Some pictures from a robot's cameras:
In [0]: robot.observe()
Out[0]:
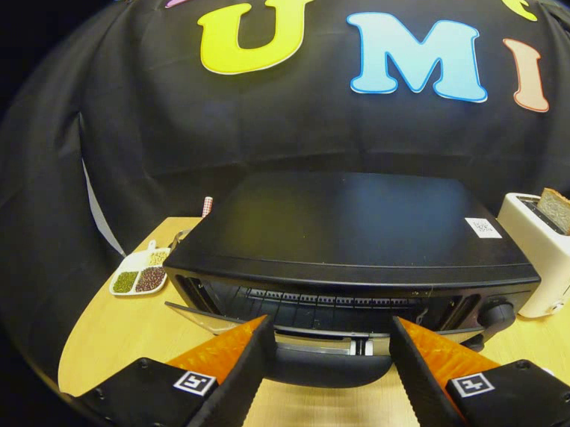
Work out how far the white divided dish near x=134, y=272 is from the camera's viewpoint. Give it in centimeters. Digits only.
43

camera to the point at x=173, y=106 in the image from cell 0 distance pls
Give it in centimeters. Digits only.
58

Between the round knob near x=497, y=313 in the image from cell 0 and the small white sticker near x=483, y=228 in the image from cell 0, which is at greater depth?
small white sticker

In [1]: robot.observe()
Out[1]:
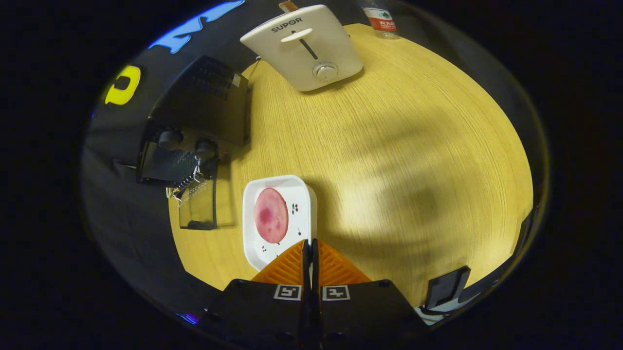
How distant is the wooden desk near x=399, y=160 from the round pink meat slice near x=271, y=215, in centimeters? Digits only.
17

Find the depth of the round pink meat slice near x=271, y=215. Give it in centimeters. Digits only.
20

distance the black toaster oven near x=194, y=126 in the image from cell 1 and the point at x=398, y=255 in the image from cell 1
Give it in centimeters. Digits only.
32

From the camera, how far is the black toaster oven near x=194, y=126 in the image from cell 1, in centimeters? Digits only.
16

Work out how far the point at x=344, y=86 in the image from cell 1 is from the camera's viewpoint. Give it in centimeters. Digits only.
20

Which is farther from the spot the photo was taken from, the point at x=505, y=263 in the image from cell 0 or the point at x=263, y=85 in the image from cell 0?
point at x=263, y=85 in the image from cell 0

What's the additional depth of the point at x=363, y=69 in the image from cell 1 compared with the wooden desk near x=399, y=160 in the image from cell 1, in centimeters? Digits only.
4

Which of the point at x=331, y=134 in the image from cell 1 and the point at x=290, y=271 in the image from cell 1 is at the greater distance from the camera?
point at x=331, y=134 in the image from cell 1

